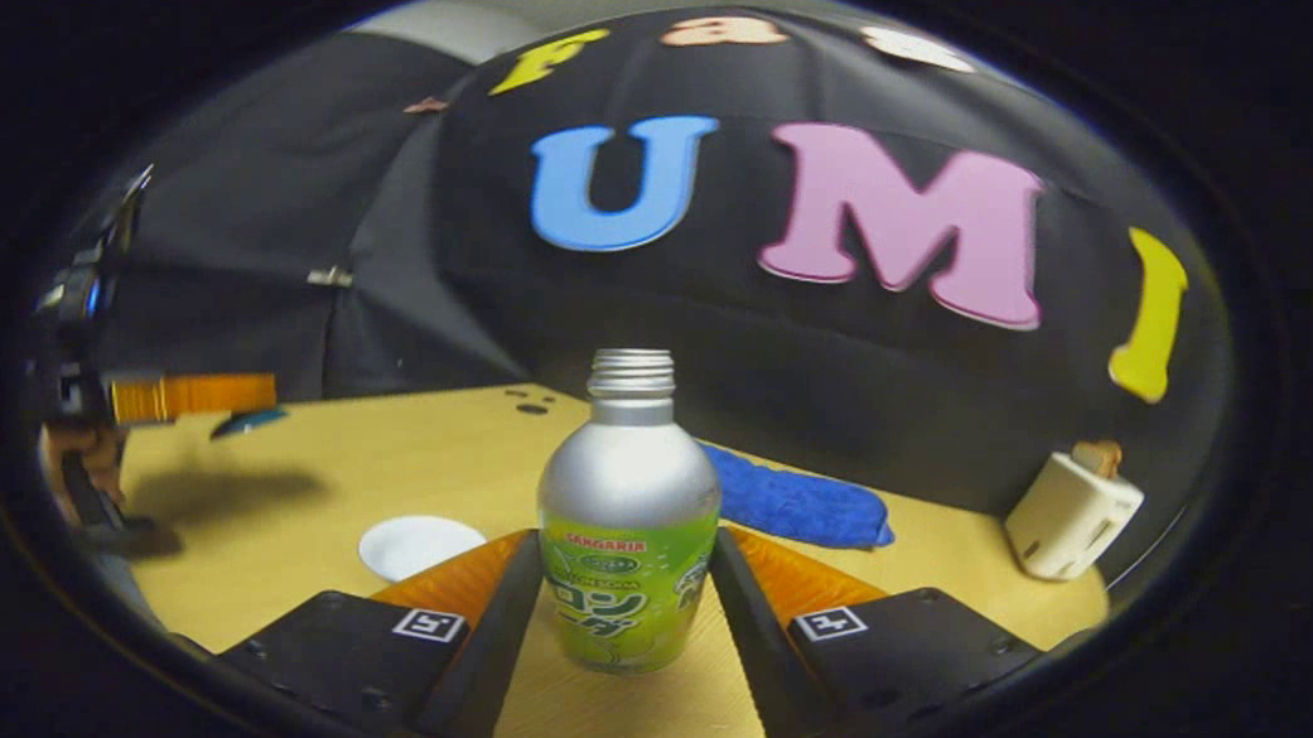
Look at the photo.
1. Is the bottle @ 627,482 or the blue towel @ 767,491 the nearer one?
bottle
